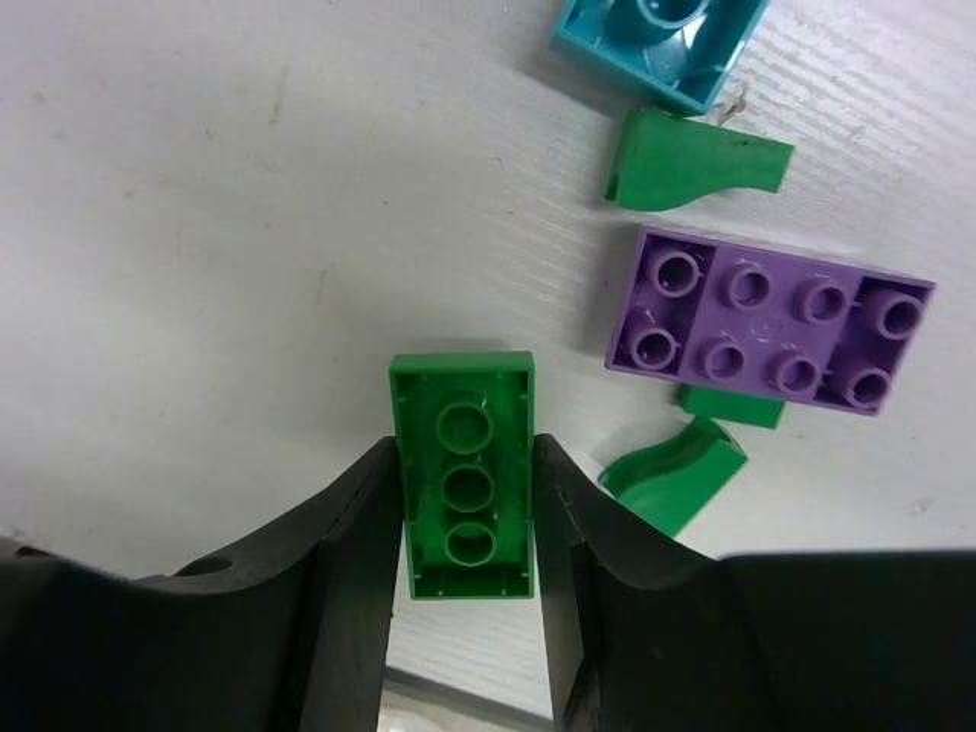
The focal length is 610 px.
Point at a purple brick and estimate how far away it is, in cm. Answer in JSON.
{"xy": [726, 316], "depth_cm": 12.6}
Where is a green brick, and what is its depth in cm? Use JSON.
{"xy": [462, 404], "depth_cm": 13.2}
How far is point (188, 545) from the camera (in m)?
0.17
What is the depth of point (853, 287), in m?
0.12
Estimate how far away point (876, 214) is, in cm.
13.6
